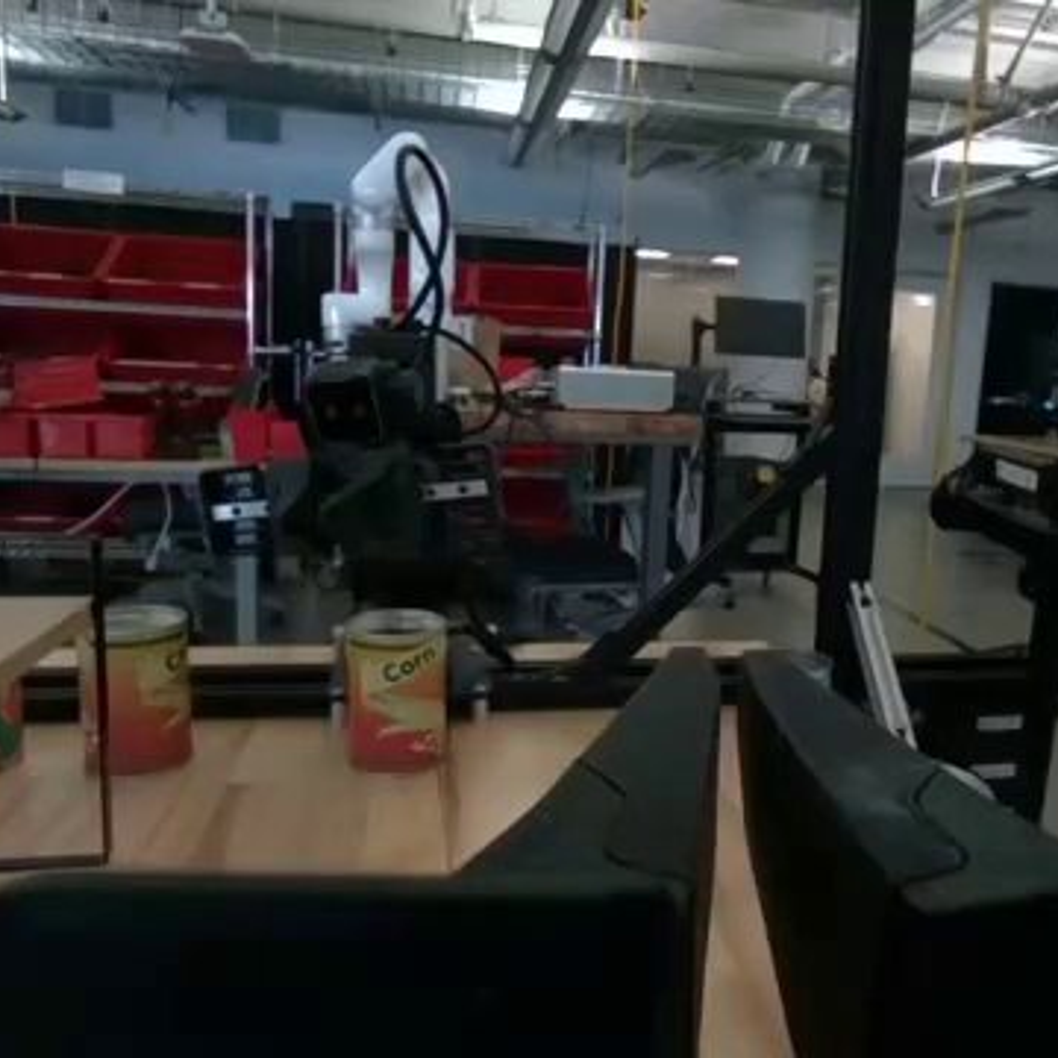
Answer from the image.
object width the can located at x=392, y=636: 67 millimetres
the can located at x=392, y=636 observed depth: 629 millimetres
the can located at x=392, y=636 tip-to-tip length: 110 millimetres
